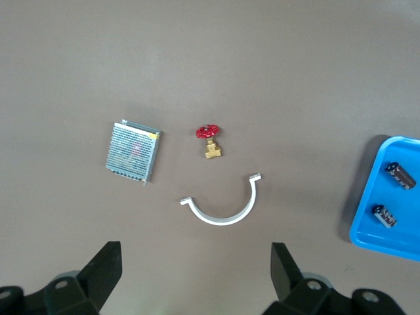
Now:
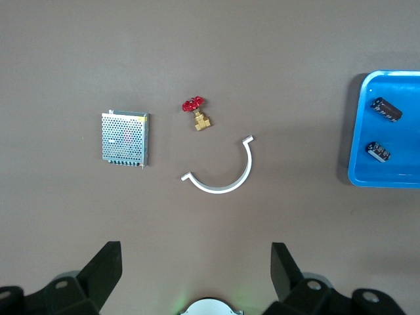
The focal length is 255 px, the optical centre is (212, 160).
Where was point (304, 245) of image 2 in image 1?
hidden
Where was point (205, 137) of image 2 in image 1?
[212, 166]
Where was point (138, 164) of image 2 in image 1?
[141, 179]
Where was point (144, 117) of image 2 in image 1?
[156, 135]
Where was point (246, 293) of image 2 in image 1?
out of view
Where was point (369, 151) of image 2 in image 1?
[376, 214]
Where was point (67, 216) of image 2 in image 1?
[58, 215]
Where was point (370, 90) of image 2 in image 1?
[388, 153]
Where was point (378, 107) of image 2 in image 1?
[392, 172]
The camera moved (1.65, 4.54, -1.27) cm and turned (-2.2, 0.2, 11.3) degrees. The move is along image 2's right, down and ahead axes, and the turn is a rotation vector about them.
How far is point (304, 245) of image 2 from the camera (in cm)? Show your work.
Match in image 1: hidden, so can't triangulate
Depth by eye ≈ 67.9 cm
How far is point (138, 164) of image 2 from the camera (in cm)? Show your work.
Match in image 1: (141, 179)
Lens distortion: small
Without the rotation = (141, 179) rotated by (2.2, -0.2, -11.3) degrees = (144, 183)
Disparity in y = 183 − 164 = 19 px
Pixels from centre = 183 − 160 = 23 px
Depth = (focal length × move down − pixels from centre × move ahead) / disparity = (255 × 4.54 − 23 × (-1.27)) / 19 = (1157.7 − (-29.21)) / 19 = 1186.91 / 19 = 62.5 cm
